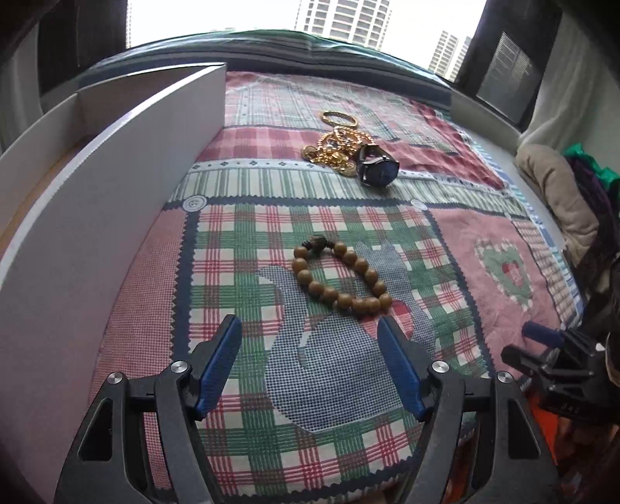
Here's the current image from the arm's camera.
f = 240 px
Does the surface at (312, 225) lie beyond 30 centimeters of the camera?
No.
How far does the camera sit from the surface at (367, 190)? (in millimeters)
Approx. 251 millimeters.
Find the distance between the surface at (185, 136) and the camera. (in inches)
Approx. 7.5 inches.
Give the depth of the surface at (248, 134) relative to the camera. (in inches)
Approx. 11.0 inches.
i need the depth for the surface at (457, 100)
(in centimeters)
Approx. 58.4 centimeters.
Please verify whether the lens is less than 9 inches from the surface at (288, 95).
No.
